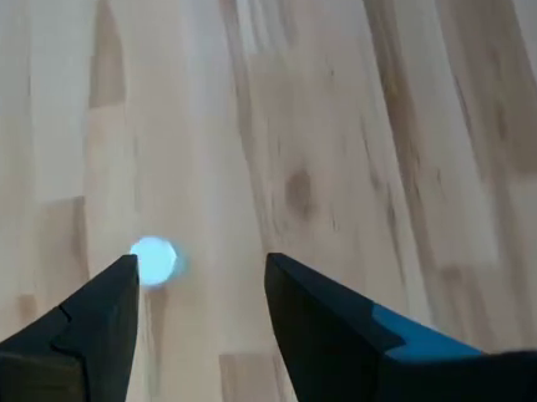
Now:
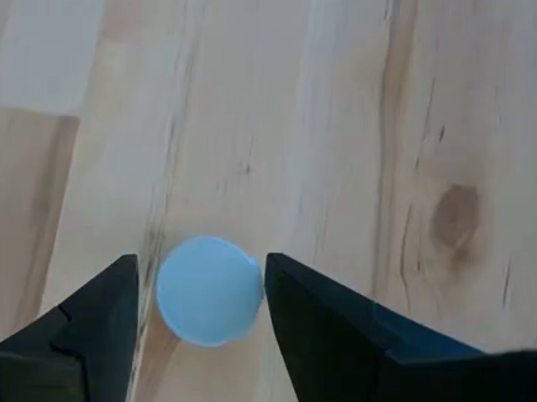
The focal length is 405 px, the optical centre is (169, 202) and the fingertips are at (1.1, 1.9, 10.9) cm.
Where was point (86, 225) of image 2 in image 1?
[102, 253]
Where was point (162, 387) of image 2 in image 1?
[165, 329]
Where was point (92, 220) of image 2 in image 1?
[104, 251]
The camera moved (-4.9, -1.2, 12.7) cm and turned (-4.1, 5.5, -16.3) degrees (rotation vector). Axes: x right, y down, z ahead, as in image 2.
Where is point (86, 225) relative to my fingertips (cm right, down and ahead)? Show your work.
In image 1: (102, 253)
Lens distortion: small
With the camera's turn undone = (102, 253) rotated by (4.1, -5.5, 16.3) degrees = (54, 198)
Parallax in x = 54 − 86 = -32 px
Pixels from centre = 54 − 169 = -115 px
Depth = (focal length × move right − pixels from centre × move ahead) / parallax = (405 × (-4.9) − (-115) × 12.7) / (-32) = (-1984.5 − (-1460.5)) / (-32) = -524 / (-32) = 16.4 cm
Right of the camera = (x − centre x) × depth / focal length = (86 − 169) × 16.4 / 405 = -3.4 cm
Down from the camera = (y − centre y) × depth / focal length = (225 − 202) × 16.4 / 405 = 0.9 cm
Offset = (right, down, depth) − fingertips = (-3.4, 0.9, 16.4) − (1.1, 1.9, 10.9) = (-4.5, -1.0, 5.5) cm
If I closed now, would that point be between the fingertips? no
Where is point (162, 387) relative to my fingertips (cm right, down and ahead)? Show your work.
In image 1: (165, 329)
Lens distortion: small
With the camera's turn undone = (165, 329) rotated by (4.1, -5.5, 16.3) degrees = (96, 288)
Parallax in y = 288 − 387 = -99 px
Pixels from centre = 288 − 202 = 86 px
Depth = (focal length × move down − pixels from centre × move ahead) / parallax = (405 × (-1.2) − 86 × 12.7) / (-99) = (-486 − 1092.2) / (-99) = -1578.2 / (-99) = 15.9 cm
Right of the camera = (x − centre x) × depth / focal length = (162 − 169) × 15.9 / 405 = -0.3 cm
Down from the camera = (y − centre y) × depth / focal length = (387 − 202) × 15.9 / 405 = 7.3 cm
Offset = (right, down, depth) − fingertips = (-0.3, 7.3, 15.9) − (1.1, 1.9, 10.9) = (-1.4, 5.4, 5.0) cm
If I closed now, would that point be between the fingertips? no
